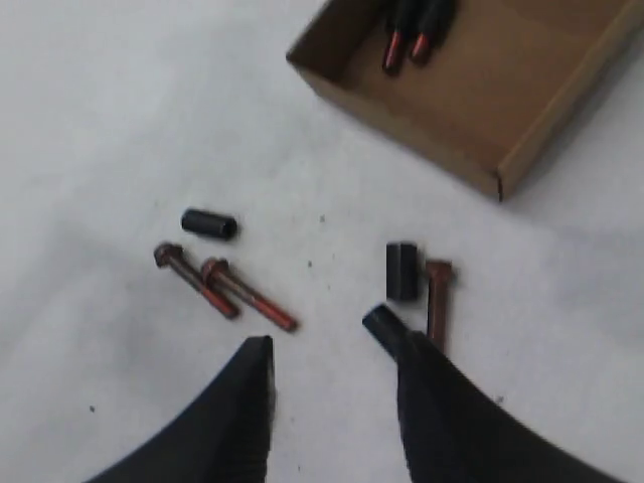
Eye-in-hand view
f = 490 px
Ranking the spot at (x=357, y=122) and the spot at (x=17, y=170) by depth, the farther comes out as the spot at (x=17, y=170).
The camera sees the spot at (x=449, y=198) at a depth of 11.7 inches.
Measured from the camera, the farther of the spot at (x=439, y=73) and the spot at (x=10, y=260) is the spot at (x=10, y=260).
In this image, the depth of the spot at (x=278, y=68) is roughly 14.1 inches.
